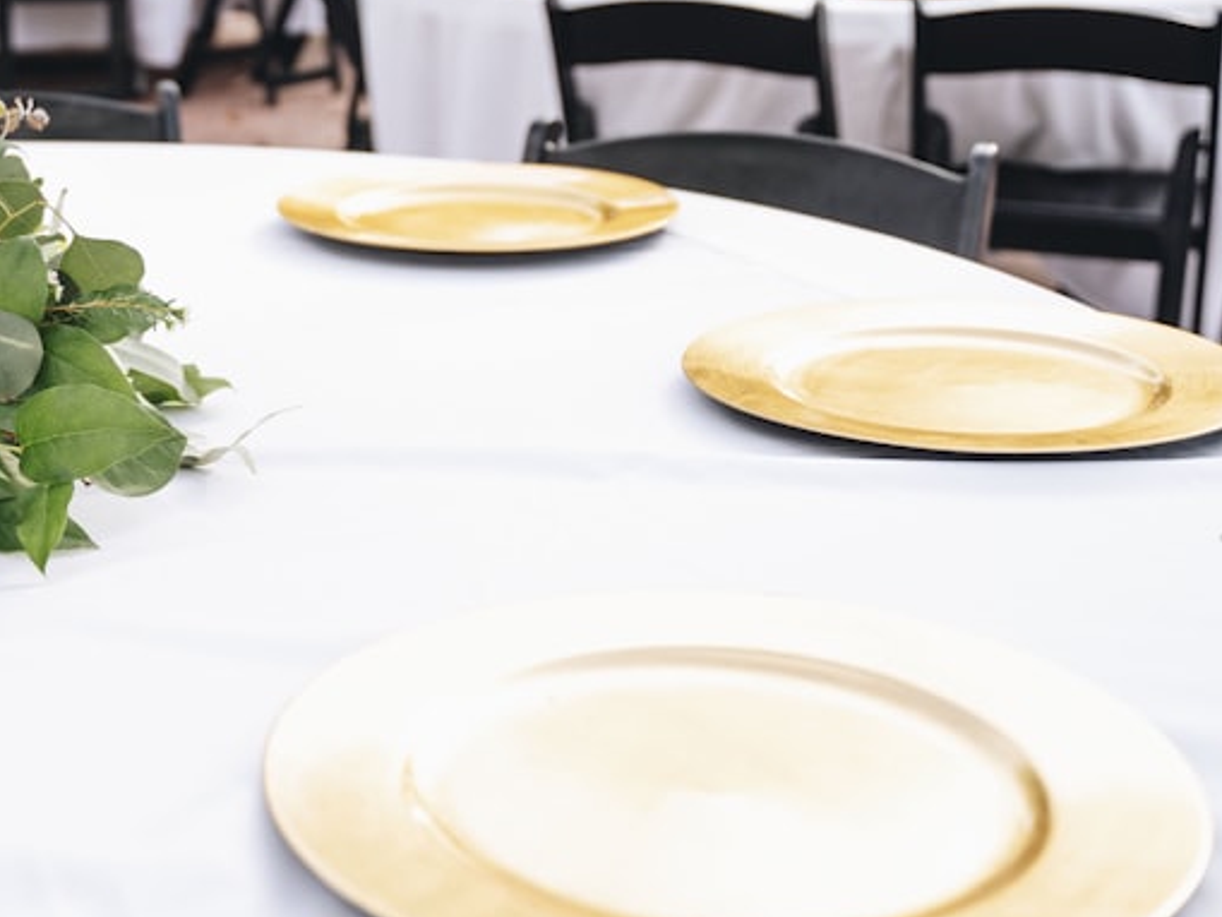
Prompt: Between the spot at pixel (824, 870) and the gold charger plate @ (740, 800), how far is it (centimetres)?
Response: ~5 cm

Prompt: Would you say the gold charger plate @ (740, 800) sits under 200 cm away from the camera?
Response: Yes

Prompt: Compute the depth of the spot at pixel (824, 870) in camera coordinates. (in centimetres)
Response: ~118 cm

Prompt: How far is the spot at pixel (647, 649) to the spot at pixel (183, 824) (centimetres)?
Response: ~22 cm

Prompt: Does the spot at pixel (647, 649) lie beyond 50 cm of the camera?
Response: Yes

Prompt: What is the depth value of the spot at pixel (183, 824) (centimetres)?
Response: ~123 cm

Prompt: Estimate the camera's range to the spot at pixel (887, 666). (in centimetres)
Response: ~129 cm

